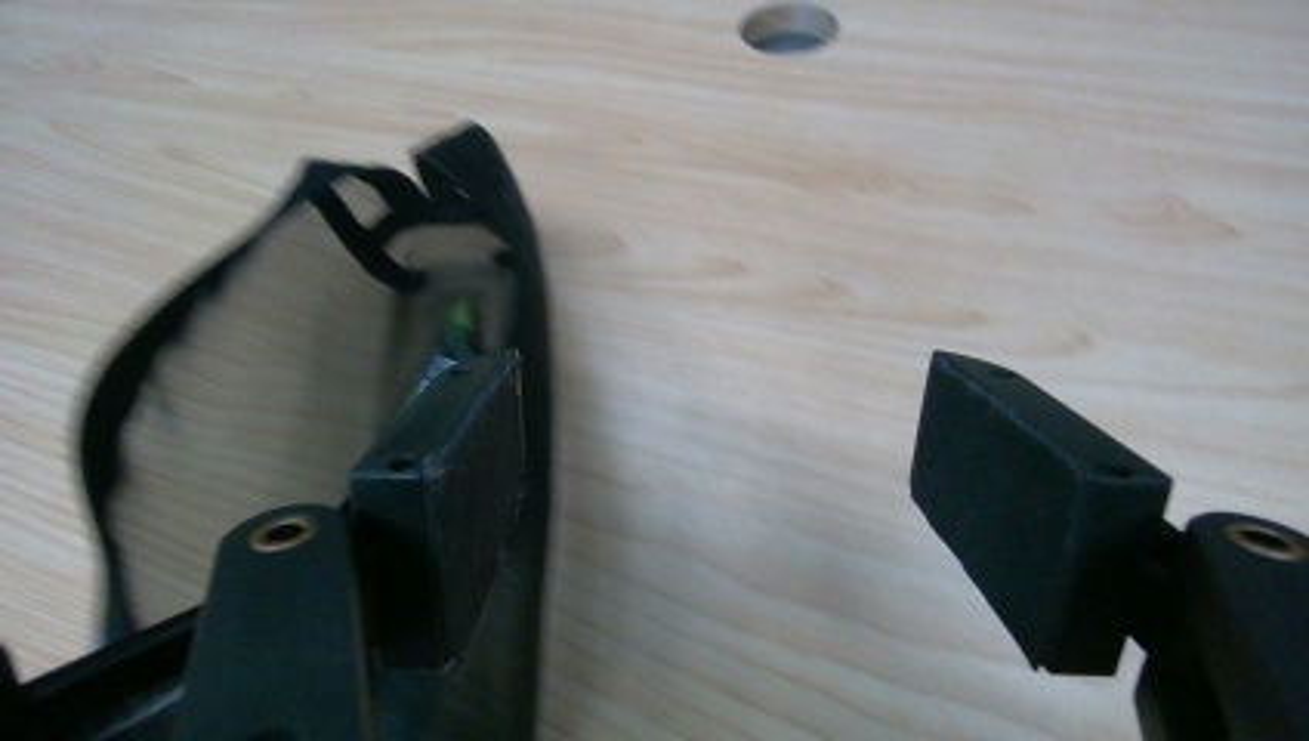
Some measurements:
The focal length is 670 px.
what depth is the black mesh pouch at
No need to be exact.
Approximately 25 centimeters.

